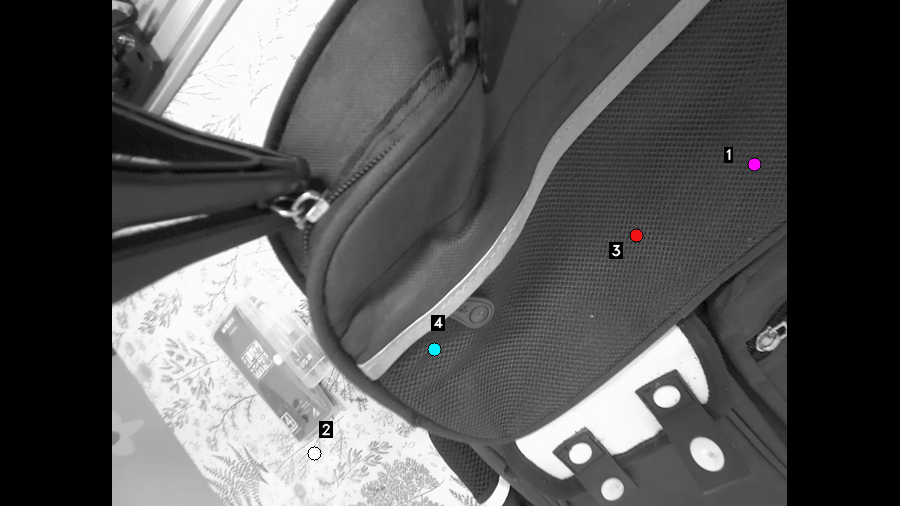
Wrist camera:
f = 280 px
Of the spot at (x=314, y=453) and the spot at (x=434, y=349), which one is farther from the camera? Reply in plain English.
The spot at (x=314, y=453) is deeper.
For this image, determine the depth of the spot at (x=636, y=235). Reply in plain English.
That's 12.8 centimetres.
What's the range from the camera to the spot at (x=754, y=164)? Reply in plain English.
Roughly 11.4 centimetres.
